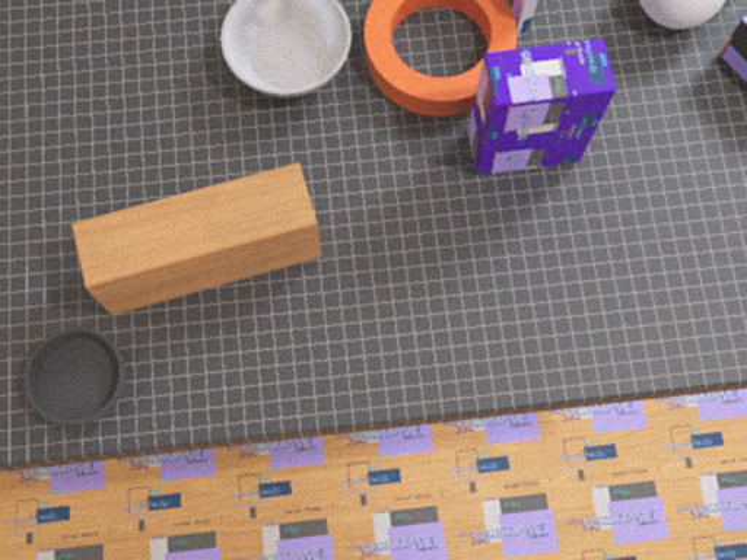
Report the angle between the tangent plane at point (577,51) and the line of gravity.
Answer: 90°
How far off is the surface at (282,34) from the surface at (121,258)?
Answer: 22.7 cm
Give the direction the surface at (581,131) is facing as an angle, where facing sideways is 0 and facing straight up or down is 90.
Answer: 0°
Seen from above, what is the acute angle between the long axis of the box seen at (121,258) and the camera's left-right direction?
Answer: 17°
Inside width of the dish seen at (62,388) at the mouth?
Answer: 6.0 cm
